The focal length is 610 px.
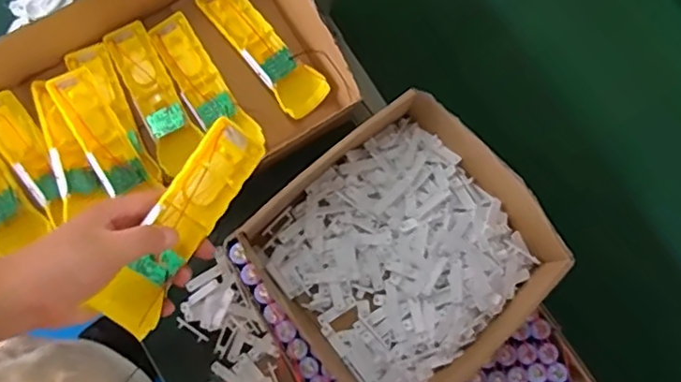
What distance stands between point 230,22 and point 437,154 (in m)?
0.257

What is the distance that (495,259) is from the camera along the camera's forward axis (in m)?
0.522

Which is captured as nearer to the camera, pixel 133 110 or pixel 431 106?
pixel 431 106

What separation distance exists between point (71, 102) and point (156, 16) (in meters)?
0.139

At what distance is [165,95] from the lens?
61.2cm

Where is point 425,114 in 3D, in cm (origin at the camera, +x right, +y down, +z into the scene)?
(7.2, -6.4, 52.4)

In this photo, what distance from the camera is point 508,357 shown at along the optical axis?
0.544m

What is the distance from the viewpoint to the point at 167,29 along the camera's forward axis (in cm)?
62.9

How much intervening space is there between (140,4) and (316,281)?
33.1 centimetres

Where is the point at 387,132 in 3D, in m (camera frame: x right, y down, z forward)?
(0.042, -0.052, 0.553)

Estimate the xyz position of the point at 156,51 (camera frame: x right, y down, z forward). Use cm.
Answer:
(-18.7, -14.2, 61.7)

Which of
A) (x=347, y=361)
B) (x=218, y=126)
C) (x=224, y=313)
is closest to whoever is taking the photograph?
(x=218, y=126)

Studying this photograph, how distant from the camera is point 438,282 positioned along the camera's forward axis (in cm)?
51.8

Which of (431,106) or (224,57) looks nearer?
(431,106)

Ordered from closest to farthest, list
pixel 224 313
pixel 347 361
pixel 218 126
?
1. pixel 218 126
2. pixel 347 361
3. pixel 224 313

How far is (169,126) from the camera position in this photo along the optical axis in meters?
0.592

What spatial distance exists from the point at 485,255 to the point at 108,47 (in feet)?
1.380

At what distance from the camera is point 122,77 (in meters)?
0.609

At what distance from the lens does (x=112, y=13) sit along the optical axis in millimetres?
595

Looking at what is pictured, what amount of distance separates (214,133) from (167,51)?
222mm

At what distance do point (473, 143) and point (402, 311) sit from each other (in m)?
0.152

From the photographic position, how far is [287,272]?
20.41 inches

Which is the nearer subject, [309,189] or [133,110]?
[309,189]
